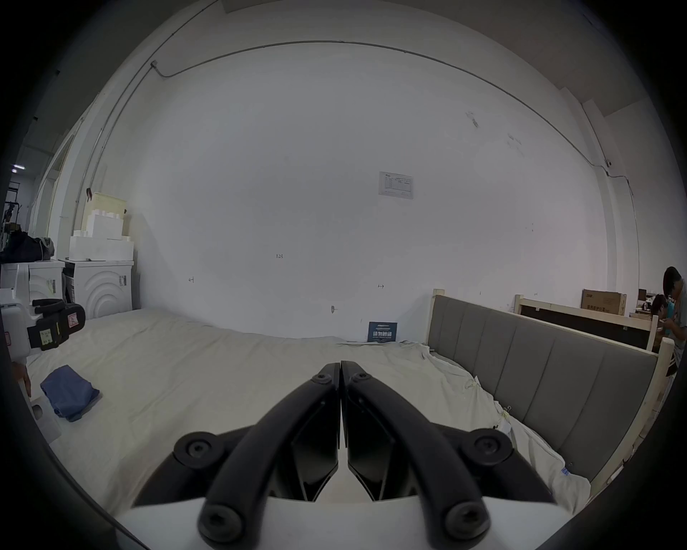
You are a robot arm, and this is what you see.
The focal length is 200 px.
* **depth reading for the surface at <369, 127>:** 1.143 metres
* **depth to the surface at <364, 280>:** 1.182 metres
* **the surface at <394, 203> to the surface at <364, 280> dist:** 0.507 metres
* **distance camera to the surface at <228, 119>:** 1.091 metres
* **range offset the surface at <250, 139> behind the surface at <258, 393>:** 0.582 metres
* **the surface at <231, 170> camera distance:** 1.118 metres
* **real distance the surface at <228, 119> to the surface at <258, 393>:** 1.770 metres
